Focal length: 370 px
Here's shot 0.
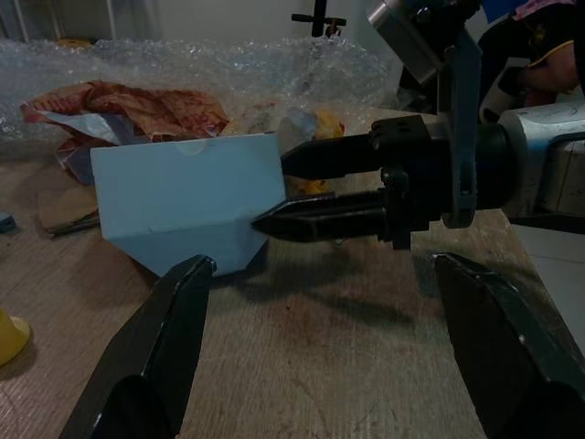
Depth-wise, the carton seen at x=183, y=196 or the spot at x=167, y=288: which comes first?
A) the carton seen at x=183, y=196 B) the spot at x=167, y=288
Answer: B)
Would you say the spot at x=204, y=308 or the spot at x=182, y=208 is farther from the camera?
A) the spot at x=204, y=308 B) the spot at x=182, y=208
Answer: B)
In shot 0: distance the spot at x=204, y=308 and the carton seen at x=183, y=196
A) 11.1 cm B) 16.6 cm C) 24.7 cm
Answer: A)
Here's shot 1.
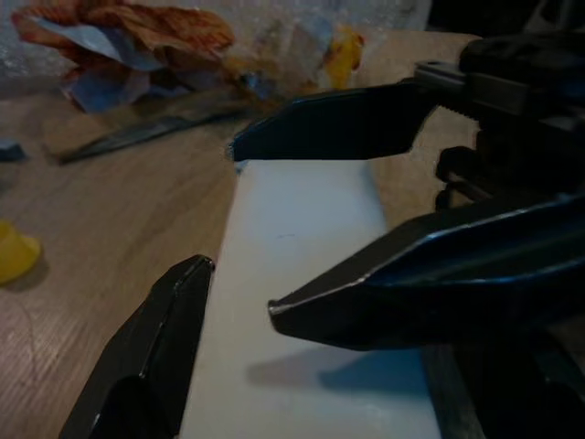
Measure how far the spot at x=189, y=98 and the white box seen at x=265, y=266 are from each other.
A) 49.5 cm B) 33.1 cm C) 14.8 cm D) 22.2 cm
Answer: D)
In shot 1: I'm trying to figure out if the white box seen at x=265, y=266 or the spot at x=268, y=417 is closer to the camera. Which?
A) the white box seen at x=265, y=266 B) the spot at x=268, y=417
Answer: B)
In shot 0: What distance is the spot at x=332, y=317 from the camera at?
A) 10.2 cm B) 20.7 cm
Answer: B)
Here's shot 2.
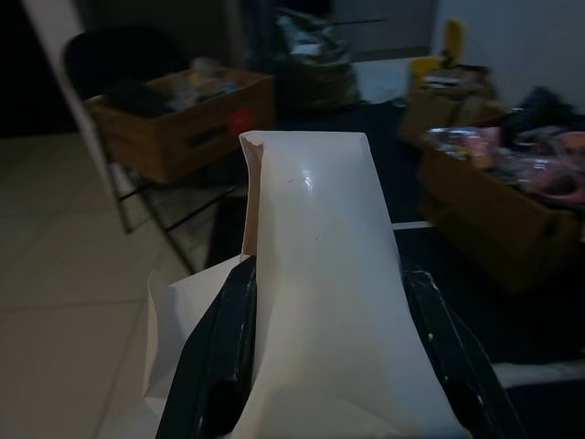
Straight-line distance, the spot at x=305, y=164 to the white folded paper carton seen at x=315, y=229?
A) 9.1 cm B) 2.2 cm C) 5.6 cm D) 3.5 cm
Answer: B)
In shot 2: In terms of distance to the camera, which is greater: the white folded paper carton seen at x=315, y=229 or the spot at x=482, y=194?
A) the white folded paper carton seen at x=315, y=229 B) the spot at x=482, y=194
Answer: B)
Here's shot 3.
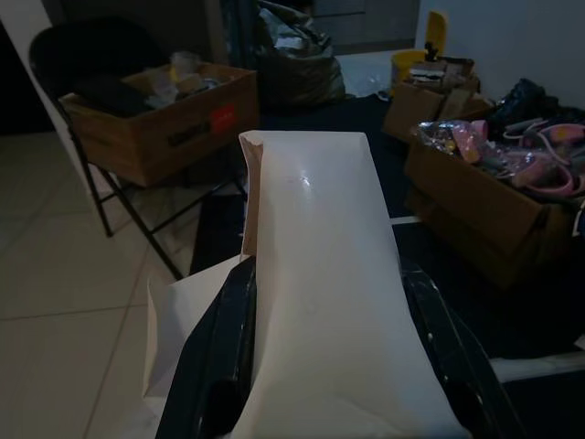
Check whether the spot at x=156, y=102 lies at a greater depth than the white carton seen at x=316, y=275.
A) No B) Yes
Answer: B)
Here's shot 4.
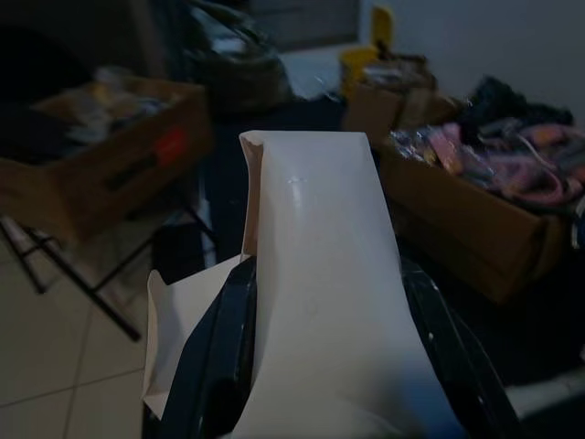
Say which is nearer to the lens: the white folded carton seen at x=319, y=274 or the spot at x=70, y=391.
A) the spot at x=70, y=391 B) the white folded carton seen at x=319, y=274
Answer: B)
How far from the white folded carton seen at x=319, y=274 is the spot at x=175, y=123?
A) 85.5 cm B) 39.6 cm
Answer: A)
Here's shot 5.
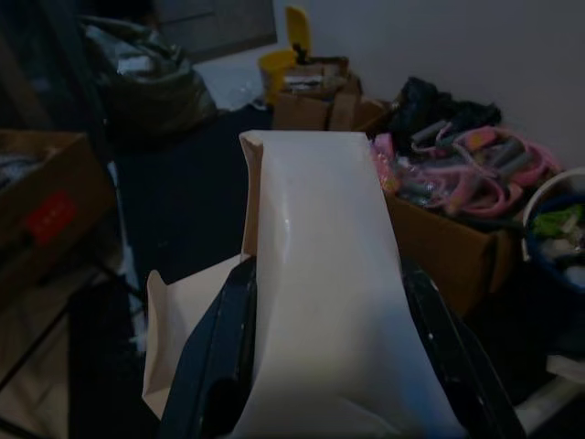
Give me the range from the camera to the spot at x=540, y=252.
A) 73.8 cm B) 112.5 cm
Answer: A)
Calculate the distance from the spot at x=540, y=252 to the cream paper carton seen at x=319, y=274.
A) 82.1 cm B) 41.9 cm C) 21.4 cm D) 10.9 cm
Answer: A)
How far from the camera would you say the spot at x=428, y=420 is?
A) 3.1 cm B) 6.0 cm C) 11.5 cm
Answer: B)
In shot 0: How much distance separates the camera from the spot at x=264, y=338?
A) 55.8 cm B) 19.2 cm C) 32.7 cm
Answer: B)
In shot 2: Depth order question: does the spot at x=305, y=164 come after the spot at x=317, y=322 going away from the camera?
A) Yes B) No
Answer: A)
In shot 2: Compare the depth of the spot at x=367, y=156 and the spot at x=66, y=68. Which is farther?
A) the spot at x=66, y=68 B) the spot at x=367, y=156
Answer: A)
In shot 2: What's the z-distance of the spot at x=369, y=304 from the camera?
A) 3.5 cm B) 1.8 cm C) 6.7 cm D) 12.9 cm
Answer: C)
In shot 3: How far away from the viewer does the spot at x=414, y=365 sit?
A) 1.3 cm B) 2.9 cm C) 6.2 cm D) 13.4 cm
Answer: C)
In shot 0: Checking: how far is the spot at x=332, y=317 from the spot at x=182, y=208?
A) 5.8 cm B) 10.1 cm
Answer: B)
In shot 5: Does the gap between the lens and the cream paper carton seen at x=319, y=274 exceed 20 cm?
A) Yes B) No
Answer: B)
